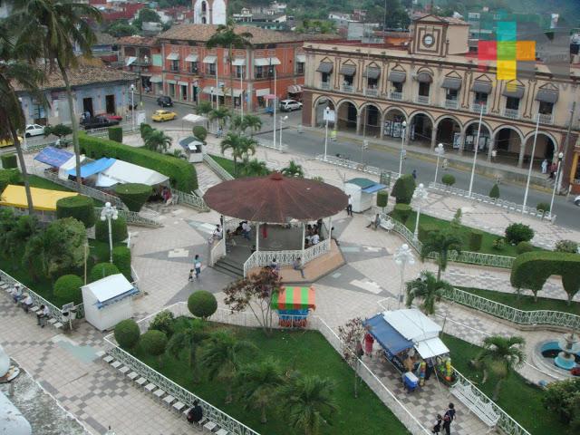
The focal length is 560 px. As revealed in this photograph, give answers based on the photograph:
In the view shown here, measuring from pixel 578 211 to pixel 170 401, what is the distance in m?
34.1

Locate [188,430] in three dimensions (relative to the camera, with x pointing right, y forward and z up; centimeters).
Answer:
(-330, 1823, -687)

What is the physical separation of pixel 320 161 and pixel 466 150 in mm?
15436

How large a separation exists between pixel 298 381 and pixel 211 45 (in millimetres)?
41727

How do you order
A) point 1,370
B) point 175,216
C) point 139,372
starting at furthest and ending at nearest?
point 175,216
point 139,372
point 1,370

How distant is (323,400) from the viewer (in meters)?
15.9

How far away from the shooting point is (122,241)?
102ft

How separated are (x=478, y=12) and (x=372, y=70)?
90.1 feet

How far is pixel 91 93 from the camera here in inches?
2341

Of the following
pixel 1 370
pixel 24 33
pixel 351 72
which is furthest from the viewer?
pixel 351 72

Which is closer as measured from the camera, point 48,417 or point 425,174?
point 48,417

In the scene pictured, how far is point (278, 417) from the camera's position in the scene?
18.6 meters

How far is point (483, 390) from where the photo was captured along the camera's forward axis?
20.5 m

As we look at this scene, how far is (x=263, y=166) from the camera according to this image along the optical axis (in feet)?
124

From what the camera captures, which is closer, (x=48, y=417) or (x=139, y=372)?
(x=48, y=417)

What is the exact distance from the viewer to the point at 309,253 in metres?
28.7

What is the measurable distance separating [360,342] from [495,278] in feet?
38.1

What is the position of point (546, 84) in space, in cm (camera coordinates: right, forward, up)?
(2104, 4619, 1087)

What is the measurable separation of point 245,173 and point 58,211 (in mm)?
12270

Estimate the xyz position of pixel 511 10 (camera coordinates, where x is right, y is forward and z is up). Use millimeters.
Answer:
(20475, 52125, 19135)

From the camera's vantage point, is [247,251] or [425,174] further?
[425,174]

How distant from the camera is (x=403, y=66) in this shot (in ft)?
178

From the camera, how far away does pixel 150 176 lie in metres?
37.3
